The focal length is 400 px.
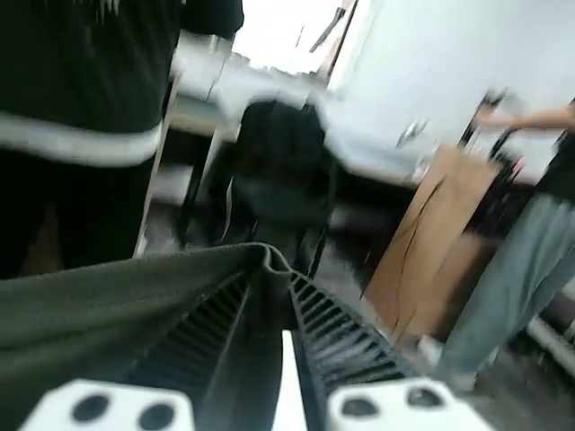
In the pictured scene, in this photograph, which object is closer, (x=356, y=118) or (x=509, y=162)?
(x=509, y=162)

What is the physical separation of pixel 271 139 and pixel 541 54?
1731 millimetres

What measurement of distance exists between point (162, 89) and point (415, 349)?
5.162ft

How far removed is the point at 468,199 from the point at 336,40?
1.132 meters

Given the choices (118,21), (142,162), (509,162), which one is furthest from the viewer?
(509,162)

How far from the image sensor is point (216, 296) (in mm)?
111

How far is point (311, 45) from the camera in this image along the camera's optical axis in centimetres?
216.3

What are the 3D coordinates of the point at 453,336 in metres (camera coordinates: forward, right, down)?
(1.838, 0.709, 0.545)

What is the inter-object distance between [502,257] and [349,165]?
2.439 ft

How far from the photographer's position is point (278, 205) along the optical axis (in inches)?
74.26

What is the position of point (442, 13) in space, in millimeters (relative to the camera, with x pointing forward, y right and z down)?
(2223, 799, -1104)

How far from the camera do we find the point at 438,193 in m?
1.775

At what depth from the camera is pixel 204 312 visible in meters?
0.105

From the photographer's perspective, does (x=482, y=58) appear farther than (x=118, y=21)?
Yes

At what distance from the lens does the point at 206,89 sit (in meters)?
2.154

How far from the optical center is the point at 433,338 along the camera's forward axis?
193.7 centimetres

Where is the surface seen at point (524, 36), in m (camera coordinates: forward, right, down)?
(2.375, 1.334, -1.051)

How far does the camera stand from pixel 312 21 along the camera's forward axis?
211.2 centimetres

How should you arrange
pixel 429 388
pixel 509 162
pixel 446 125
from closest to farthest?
1. pixel 429 388
2. pixel 509 162
3. pixel 446 125

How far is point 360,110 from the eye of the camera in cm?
236.0

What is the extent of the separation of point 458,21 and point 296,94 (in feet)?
3.231

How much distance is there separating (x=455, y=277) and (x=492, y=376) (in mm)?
615
